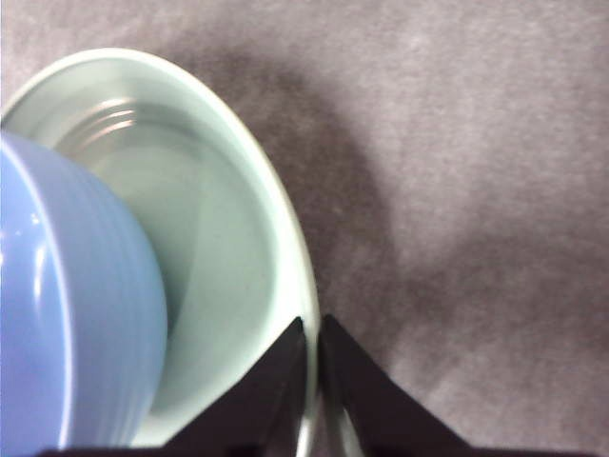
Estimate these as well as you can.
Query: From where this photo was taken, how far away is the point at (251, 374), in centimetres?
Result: About 8.9 cm.
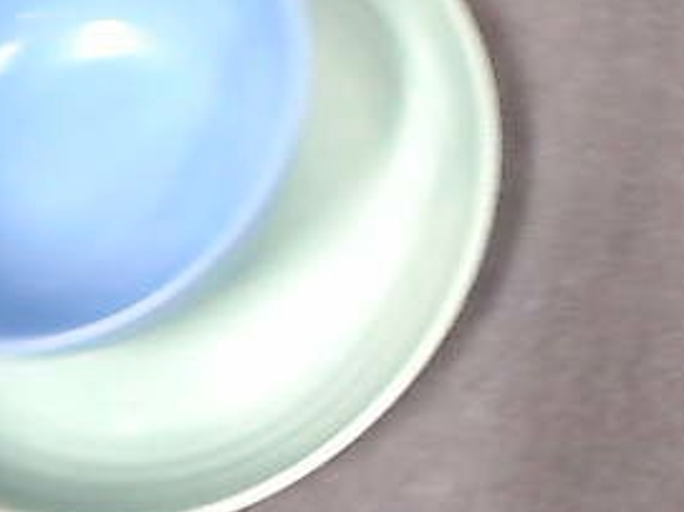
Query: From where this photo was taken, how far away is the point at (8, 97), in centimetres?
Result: About 34.8 cm.
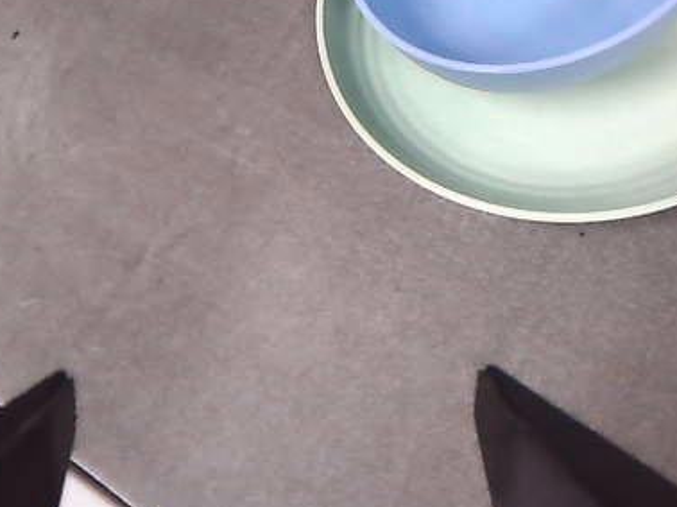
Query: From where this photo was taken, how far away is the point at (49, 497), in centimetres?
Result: About 10.9 cm.
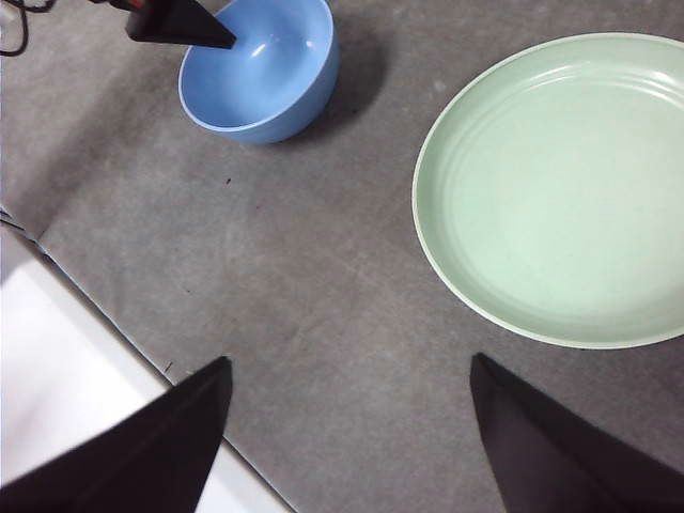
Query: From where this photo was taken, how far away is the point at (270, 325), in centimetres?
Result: About 35.1 cm.
